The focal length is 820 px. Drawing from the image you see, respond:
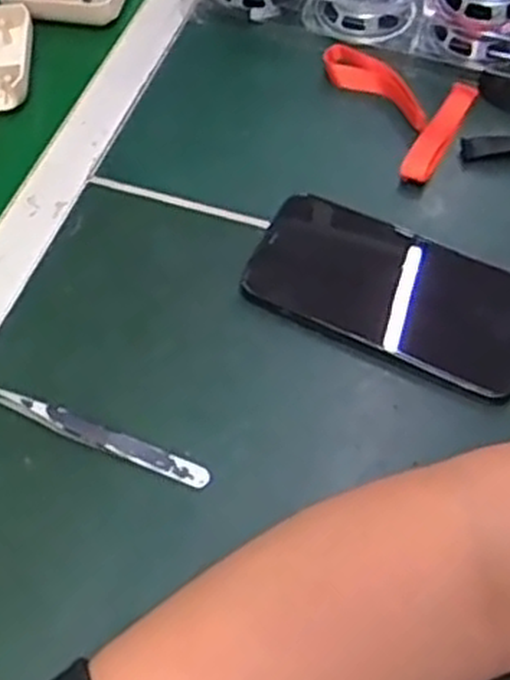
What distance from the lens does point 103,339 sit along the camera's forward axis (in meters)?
0.462

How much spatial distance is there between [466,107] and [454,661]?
35.3 centimetres

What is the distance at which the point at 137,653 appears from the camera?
0.328 m

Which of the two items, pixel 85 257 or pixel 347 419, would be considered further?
pixel 85 257

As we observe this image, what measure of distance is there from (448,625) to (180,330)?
0.702 feet

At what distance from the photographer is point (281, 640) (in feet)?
1.071

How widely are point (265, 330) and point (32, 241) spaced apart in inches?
6.16

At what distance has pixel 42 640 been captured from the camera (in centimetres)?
39.5

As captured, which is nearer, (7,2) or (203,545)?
(203,545)

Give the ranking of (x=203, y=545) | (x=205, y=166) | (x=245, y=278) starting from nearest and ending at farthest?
(x=203, y=545), (x=245, y=278), (x=205, y=166)

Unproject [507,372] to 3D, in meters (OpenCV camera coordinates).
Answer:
(0.133, 0.015, 0.439)

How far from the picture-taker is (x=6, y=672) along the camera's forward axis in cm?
38.7

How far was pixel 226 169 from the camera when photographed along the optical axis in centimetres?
52.7

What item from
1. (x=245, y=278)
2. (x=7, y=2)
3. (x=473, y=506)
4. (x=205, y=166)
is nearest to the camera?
(x=473, y=506)

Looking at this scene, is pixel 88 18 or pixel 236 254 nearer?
pixel 236 254

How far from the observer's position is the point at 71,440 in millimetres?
434

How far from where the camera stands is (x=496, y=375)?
43.9cm

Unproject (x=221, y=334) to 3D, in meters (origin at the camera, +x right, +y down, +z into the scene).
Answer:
(-0.019, -0.004, 0.466)

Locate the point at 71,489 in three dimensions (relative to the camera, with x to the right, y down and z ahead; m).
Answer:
(-0.093, 0.074, 0.427)

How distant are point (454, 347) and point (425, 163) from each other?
133mm

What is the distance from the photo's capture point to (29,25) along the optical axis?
0.578 metres

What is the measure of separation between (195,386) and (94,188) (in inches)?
6.24

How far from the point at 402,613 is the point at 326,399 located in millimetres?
142
